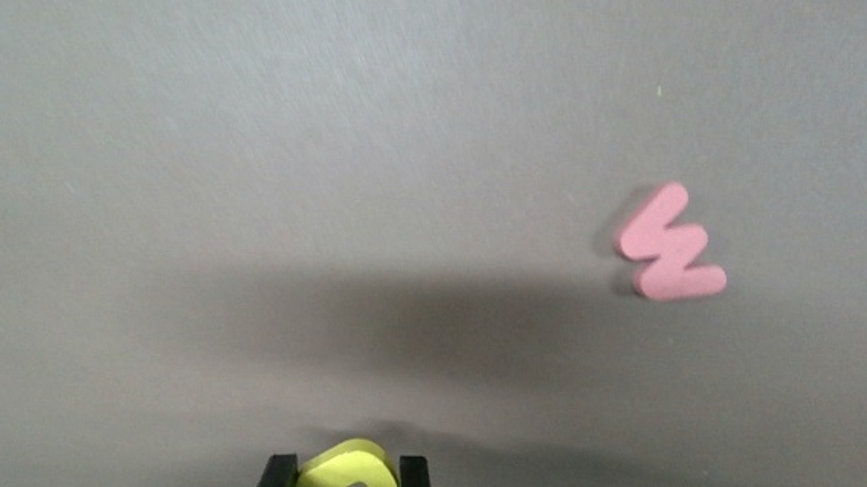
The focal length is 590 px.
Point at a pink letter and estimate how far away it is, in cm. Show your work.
Location: (670, 245)
Edges: (642, 200), (687, 298)
Size in pixels = √((687 - 642)² + (298 - 200)²) = 108 px
Actual size ≈ 3.3 cm
Depth = focal length × actual size / size in pixels = 590 × 3.3 / 108 = 18.0 cm
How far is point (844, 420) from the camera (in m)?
0.187
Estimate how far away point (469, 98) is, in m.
0.177
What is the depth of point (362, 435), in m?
0.194
